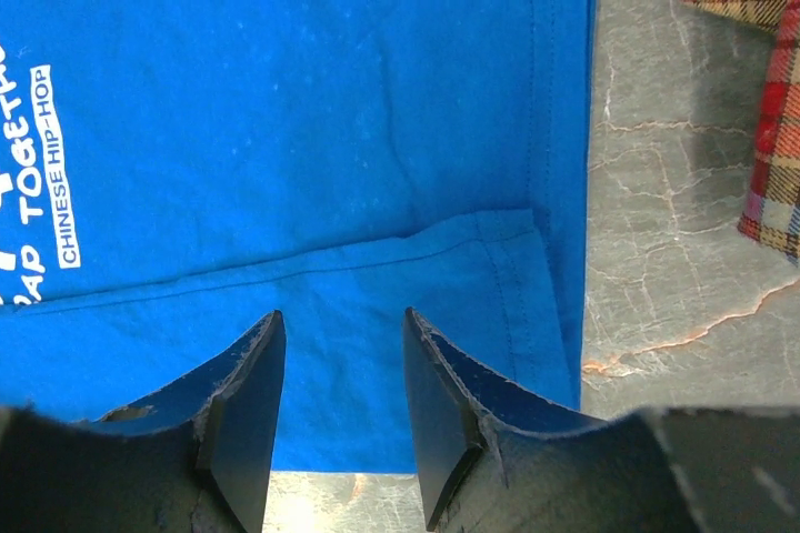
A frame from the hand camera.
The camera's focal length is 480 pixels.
**Which edge of the photo, left or right, is the plaid cloth at (780,221) nearer to?**
right

**Suppose a half-photo thumbnail must include the part of the T-shirt at (175,167). Which half, left or right, should it show?**
left

